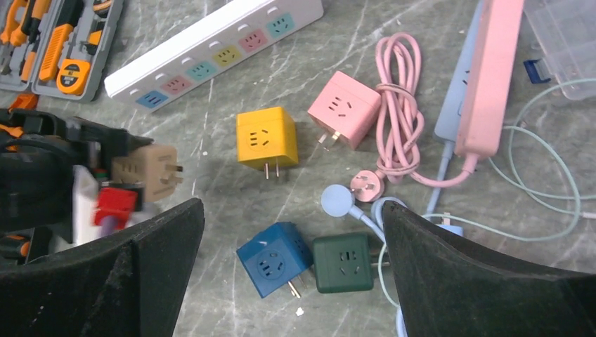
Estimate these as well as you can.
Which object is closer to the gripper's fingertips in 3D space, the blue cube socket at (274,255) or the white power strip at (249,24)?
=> The blue cube socket.
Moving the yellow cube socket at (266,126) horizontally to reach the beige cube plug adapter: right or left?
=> Left.
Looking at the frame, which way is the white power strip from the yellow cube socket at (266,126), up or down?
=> Up.
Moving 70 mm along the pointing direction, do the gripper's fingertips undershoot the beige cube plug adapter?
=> Yes.
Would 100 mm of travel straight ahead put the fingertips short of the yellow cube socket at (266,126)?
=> Yes.
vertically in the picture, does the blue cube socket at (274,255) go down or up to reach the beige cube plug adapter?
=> Up.
